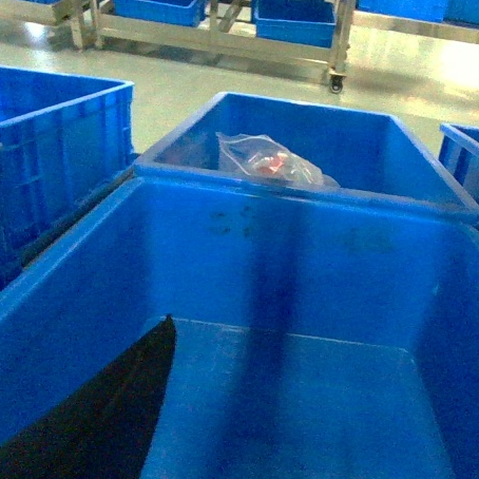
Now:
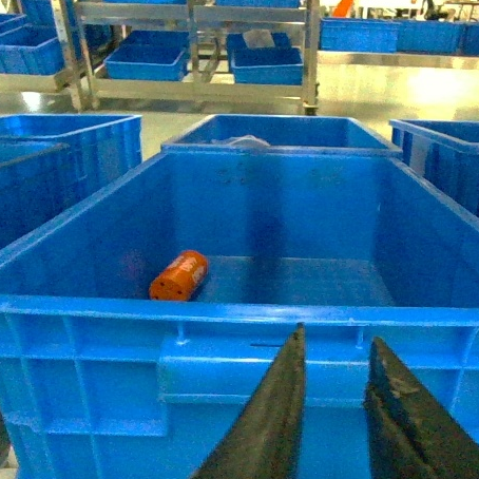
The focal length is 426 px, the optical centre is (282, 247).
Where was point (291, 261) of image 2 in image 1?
[303, 341]
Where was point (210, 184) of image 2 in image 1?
[200, 230]
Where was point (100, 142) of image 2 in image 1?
[68, 125]
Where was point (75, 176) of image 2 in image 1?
[23, 177]
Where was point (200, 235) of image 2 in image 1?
[181, 295]
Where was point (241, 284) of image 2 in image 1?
[228, 379]
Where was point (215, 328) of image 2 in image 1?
out of view
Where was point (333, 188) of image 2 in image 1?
[376, 255]
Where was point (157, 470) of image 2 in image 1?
out of view
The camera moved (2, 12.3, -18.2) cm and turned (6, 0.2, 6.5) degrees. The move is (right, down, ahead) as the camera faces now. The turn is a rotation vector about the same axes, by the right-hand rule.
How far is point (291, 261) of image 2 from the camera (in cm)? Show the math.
In image 1: (303, 341)
Lens distortion: small
With the camera's turn undone = (303, 341) rotated by (-6, -0.2, -6.5) degrees = (315, 386)
Disparity in y = 386 - 261 = 125 px
Pixels from centre = 386 - 247 = 139 px
Depth = (focal length * move down - pixels from centre * move ahead) / disparity = (426 * 12.3 - 139 * (-18.2)) / 125 = (5239.8 - (-2529.8)) / 125 = 7769.6 / 125 = 62.2 cm
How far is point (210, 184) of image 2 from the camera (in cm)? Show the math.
In image 1: (200, 230)
Lens distortion: small
With the camera's turn undone = (200, 230) rotated by (-6, -0.2, -6.5) degrees = (199, 284)
Disparity in y = 284 - 184 = 100 px
Pixels from centre = 284 - 247 = 37 px
Depth = (focal length * move down - pixels from centre * move ahead) / disparity = (426 * 12.3 - 37 * (-18.2)) / 100 = (5239.8 - (-673.4)) / 100 = 5913.2 / 100 = 59.1 cm
